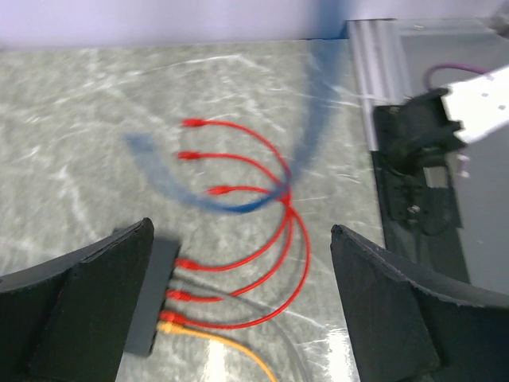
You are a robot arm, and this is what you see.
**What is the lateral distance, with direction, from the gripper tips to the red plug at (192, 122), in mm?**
left by 104 millimeters

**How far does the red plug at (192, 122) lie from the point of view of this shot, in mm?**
534 millimeters

